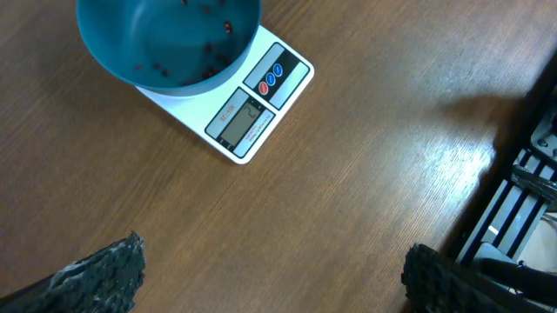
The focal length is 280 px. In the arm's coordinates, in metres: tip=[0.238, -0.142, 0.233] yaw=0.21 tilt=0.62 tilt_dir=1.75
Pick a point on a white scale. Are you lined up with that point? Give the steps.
White scale: at (235, 114)
Going straight down, the gripper lands at: (274, 219)
Offset right in the picture: about -0.046 m
Offset up in the picture: about 0.121 m
Picture right, in the arm's axes = (cos(yaw), sin(yaw)) = (cos(0.21), sin(0.21)) = (0.978, 0.208)
Picture up, in the arm's axes = (-sin(yaw), cos(yaw)) = (-0.208, 0.978)
Move = offset right * picture right + offset up * picture up = -0.046 * (0.978, 0.208) + 0.121 * (-0.208, 0.978) = (-0.070, 0.109) m
Target = tip + move = (0.238, -0.142) + (-0.070, 0.109) = (0.168, -0.033) m
Length of the move = sqrt((-0.070)^2 + 0.109^2) = 0.130 m
Lined up (within 0.02 m)? 0.130 >= 0.02, so no
